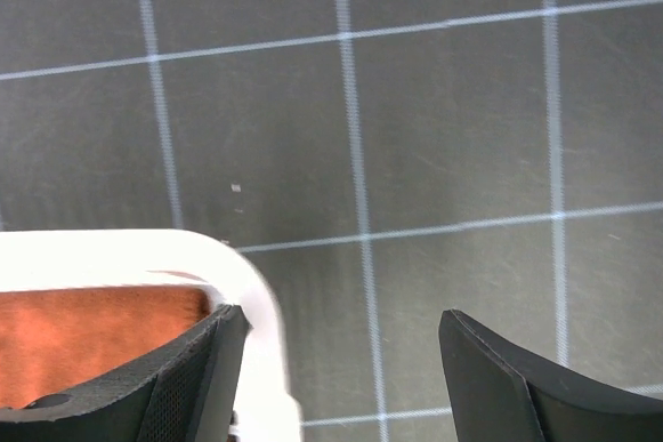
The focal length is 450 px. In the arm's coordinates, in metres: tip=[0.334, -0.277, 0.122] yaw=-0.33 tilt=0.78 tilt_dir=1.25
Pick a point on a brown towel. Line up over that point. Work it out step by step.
Brown towel: pixel (51, 339)
Where the gripper would land: (344, 281)
Gap right in the image ≈ -0.155 m
Gap up in the image ≈ -0.029 m
Image right, in the arm's axes = (cos(yaw), sin(yaw)) = (cos(-0.33), sin(-0.33)) = (0.946, -0.324)
Image up, in the arm's axes = (-sin(yaw), cos(yaw)) = (0.324, 0.946)
Move = gap right × image right + gap up × image up = -0.155 × (0.946, -0.324) + (-0.029) × (0.324, 0.946) = (-0.156, 0.023) m
Target = tip + move = (0.334, -0.277) + (-0.156, 0.023) = (0.178, -0.254) m
Length of the move = √((-0.156)² + 0.023²) = 0.158 m
Lined up before moving (within 0.02 m)? 0.158 ≥ 0.02, so no
